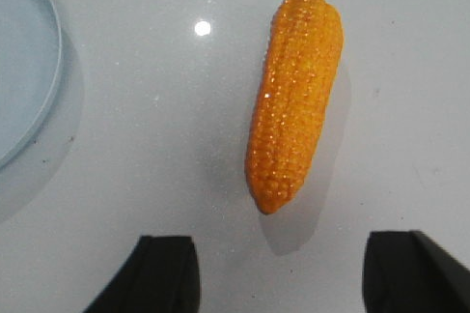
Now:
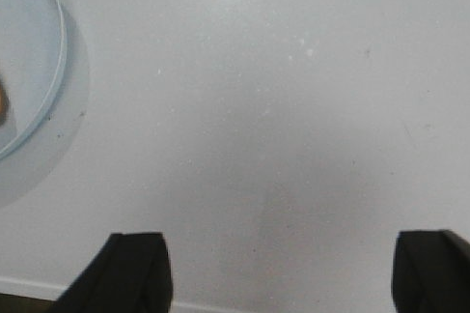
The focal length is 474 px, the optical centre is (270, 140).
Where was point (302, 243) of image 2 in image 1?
[305, 289]
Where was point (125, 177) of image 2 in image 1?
[115, 208]
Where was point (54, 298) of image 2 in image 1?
out of view
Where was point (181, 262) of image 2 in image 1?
hidden
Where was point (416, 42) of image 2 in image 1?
[425, 85]
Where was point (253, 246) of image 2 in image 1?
[251, 290]
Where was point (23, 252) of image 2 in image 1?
out of view
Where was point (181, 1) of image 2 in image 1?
[187, 29]
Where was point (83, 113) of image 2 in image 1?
[73, 138]
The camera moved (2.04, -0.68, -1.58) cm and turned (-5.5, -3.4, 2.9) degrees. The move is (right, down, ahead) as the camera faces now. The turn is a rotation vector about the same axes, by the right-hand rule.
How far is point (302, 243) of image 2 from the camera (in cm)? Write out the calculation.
Match in image 1: (305, 289)
Lens distortion: small
With the camera's turn undone = (305, 289) rotated by (5.5, 3.4, -2.9) degrees = (338, 239)
Shift in x = 338 - 302 = 36 px
Pixels from centre = 338 - 270 = 68 px
Depth = (focal length × move right - pixels from centre × move ahead) / shift = (474 × 2.04 - 68 × (-1.58)) / 36 = (966.96 - (-107.44)) / 36 = 1074.4 / 36 = 29.8 cm
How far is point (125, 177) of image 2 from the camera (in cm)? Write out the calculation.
Match in image 1: (115, 208)
Lens distortion: small
With the camera's turn undone = (115, 208) rotated by (5.5, 3.4, -2.9) degrees = (149, 168)
Shift in x = 149 - 125 = 24 px
Pixels from centre = 149 - 270 = -121 px
Depth = (focal length × move right - pixels from centre × move ahead) / shift = (474 × 2.04 - (-121) × (-1.58)) / 24 = (966.96 - 191.18) / 24 = 775.78 / 24 = 32.3 cm
